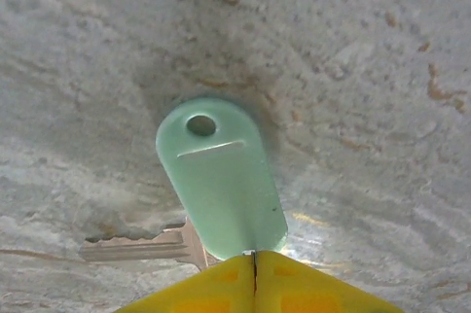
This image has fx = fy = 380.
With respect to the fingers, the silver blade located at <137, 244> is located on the left.
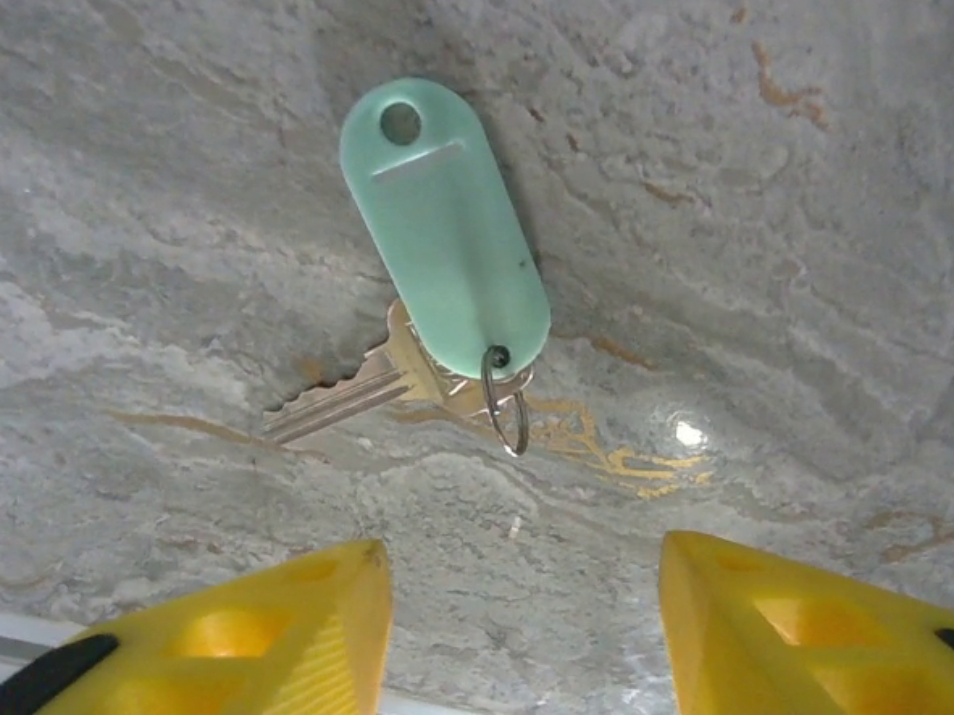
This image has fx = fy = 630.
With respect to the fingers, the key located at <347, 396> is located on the left.
